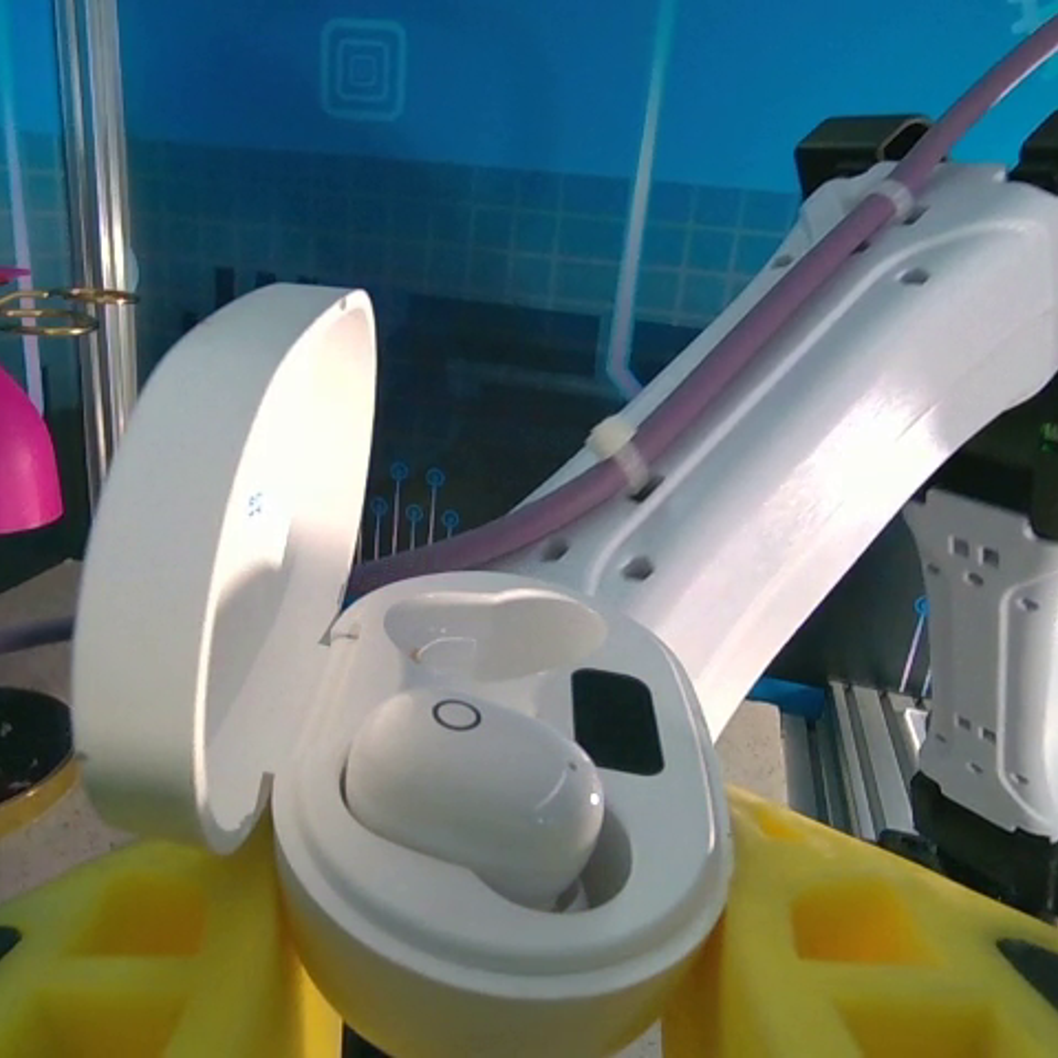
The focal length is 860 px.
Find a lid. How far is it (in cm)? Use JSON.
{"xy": [217, 563], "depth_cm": 5.8}
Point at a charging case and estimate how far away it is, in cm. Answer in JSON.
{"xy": [228, 673], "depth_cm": 7.4}
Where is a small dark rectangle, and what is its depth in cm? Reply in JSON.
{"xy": [613, 715], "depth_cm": 7.8}
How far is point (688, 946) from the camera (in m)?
0.062
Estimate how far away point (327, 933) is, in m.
0.061
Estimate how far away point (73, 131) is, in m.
0.762
